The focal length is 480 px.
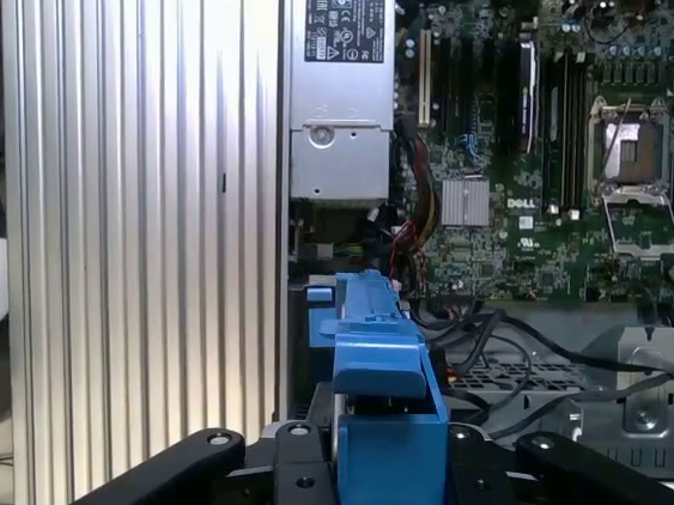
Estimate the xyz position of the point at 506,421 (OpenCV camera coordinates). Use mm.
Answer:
(134, 134, 373)

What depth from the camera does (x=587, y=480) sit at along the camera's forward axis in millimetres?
96

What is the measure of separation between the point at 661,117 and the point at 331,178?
0.346 m

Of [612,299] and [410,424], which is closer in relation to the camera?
[410,424]

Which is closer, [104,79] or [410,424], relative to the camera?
[410,424]

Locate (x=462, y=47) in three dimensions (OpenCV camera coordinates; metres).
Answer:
(0.116, -0.189, 0.439)

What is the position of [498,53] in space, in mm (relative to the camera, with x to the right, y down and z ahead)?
(148, -183, 437)

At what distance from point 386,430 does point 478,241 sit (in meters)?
0.370

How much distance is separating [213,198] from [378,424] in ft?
1.296

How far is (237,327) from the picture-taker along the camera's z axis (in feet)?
1.529

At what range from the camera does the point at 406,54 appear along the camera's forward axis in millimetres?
433

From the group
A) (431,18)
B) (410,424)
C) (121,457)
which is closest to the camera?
(410,424)

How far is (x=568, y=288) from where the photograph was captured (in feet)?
1.484

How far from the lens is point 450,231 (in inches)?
17.57

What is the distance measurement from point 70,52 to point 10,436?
15.86 inches

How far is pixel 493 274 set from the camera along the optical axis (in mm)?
449

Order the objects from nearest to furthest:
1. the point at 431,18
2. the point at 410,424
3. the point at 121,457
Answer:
the point at 410,424 < the point at 431,18 < the point at 121,457

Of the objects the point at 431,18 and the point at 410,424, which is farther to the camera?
the point at 431,18

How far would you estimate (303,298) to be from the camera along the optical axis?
316 mm

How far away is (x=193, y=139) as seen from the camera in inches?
18.15

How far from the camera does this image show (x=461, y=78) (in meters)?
0.440

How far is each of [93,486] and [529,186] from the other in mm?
518

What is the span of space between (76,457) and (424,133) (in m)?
0.465
